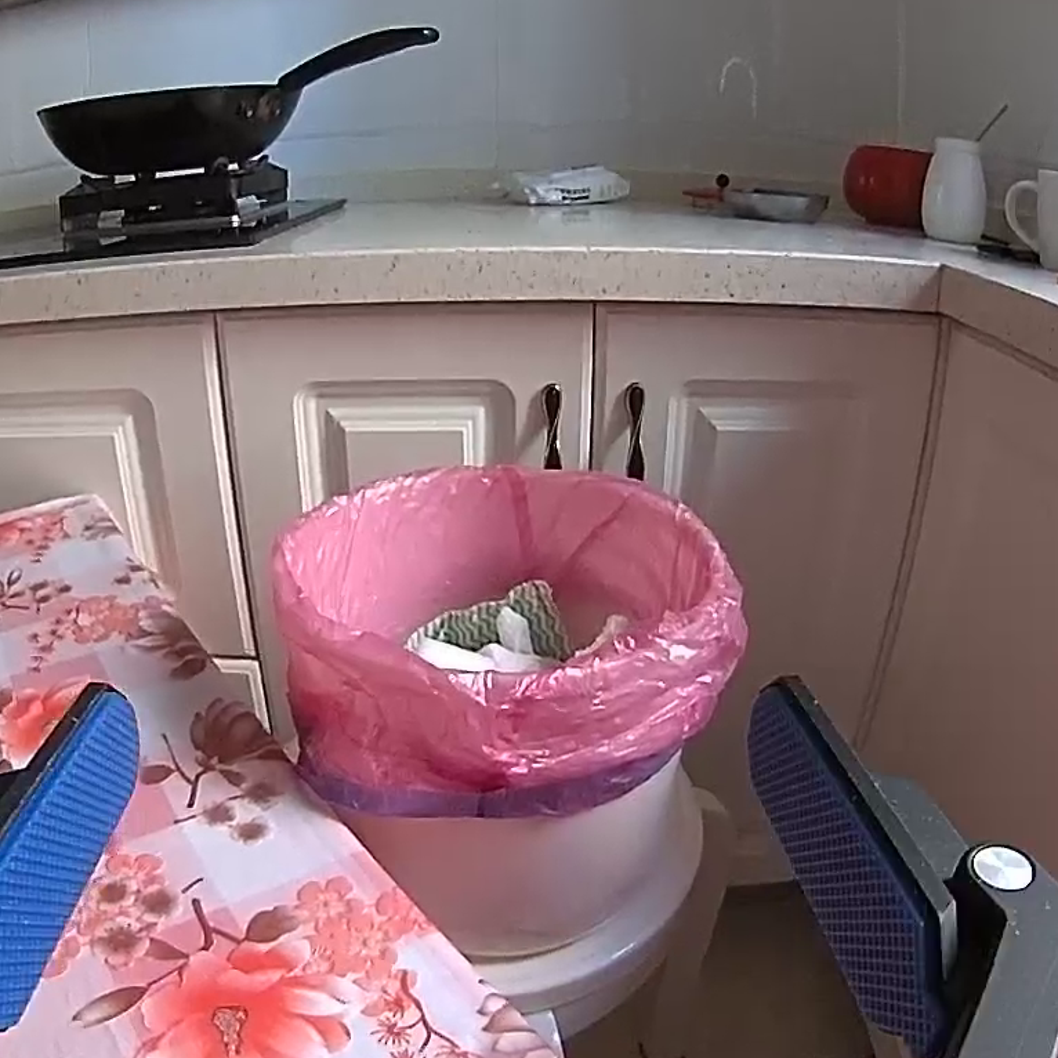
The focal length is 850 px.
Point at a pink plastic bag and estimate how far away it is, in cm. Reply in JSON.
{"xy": [397, 738], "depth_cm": 35.7}
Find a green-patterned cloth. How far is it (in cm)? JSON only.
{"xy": [474, 626], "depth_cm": 53.0}
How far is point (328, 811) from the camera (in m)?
0.362
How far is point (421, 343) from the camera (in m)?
0.646
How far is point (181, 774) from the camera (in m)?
0.383
